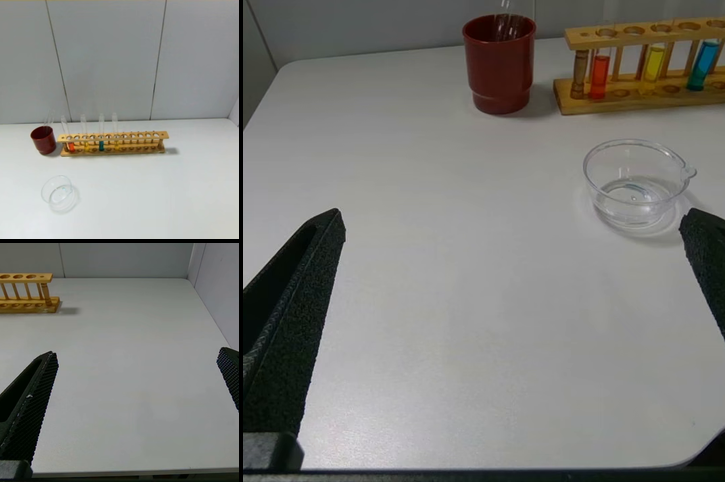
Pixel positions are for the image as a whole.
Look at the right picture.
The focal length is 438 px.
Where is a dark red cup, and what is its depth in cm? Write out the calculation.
Position in the image: (499, 63)
Endpoints: (467, 64), (531, 64)
Size in pixels = 531 - 467 = 64 px
True size ~ 7.2 cm
Depth = focal length * true size / size in pixels = 438 * 7.2 / 64 = 49.3 cm
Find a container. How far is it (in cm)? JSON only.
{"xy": [638, 183], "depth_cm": 41.4}
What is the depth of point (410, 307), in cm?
33.9
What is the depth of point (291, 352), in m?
0.09
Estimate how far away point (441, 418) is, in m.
0.28
